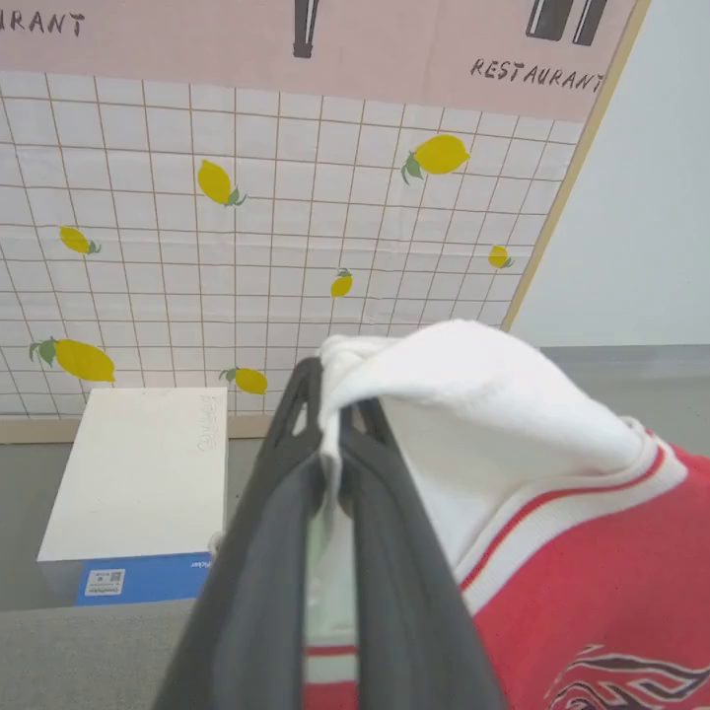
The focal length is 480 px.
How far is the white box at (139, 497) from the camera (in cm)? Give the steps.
Physical size ≈ 22.9 cm
Opposite edges: (56, 497), (226, 497)
Size in the image = 226 - 56 = 170 px
Depth = focal length * physical size / size in the image = 480 * 22.9 / 170 = 64.7 cm
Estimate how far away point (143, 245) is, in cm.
64.2
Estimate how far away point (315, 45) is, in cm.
52.1
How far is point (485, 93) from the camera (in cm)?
57.8
